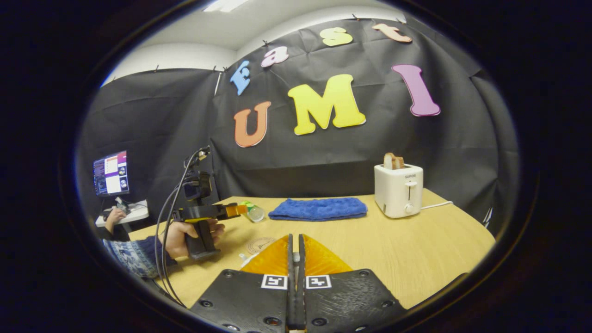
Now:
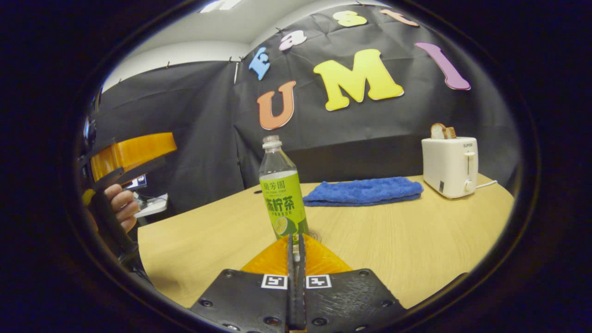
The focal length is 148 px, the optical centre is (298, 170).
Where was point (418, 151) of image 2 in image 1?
[372, 174]
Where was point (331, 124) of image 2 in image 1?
[298, 147]
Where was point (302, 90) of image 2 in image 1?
[276, 112]
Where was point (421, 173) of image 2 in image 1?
[373, 193]
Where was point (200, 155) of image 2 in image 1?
[179, 165]
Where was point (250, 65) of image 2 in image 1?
[232, 78]
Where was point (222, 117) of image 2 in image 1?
[200, 129]
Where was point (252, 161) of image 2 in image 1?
[226, 174]
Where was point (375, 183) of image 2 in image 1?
[330, 202]
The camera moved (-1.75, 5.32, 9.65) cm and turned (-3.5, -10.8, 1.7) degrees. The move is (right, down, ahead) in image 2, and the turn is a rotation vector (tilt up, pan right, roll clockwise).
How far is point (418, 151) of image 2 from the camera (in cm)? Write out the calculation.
Match in image 1: (372, 174)
Lens distortion: too large to triangulate
Depth ≈ 39.3 cm
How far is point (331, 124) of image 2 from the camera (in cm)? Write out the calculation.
Match in image 1: (298, 147)
Lens distortion: too large to triangulate
Depth ≈ 59.3 cm
